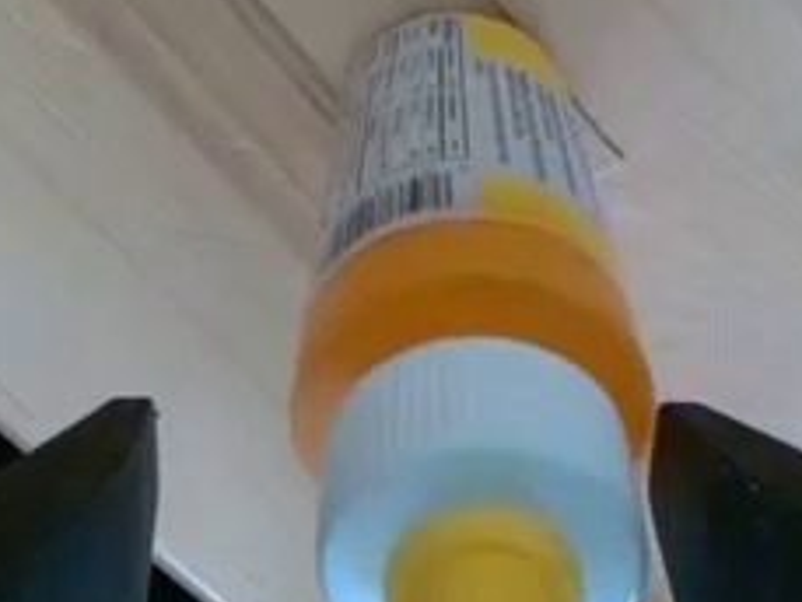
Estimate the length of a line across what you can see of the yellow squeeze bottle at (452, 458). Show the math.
Actual span ~ 3.0 cm
Opposite edges: (319, 485), (652, 419)
Span in pixels = sqrt((652 - 319)**2 + (485 - 419)**2) = 339 px
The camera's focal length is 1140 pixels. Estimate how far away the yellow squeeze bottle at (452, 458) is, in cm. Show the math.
Depth = focal length * actual span / span in pixels = 1140 * 3.0 / 339 = 10.1 cm
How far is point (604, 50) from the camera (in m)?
0.168
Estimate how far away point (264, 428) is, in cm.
21.0
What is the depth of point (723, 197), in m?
0.178
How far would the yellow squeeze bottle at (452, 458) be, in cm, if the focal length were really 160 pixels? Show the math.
Depth = focal length * actual span / span in pixels = 160 * 3.0 / 339 = 1.4 cm
